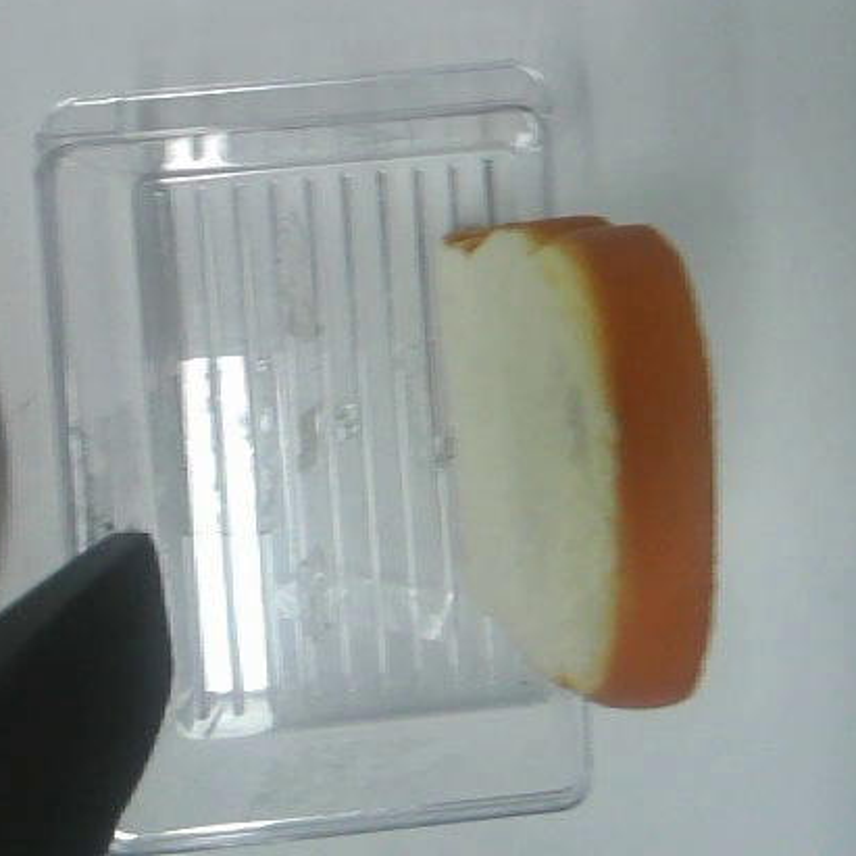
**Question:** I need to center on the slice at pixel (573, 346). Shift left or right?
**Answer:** right

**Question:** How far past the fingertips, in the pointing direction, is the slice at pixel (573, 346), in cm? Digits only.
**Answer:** 7.6

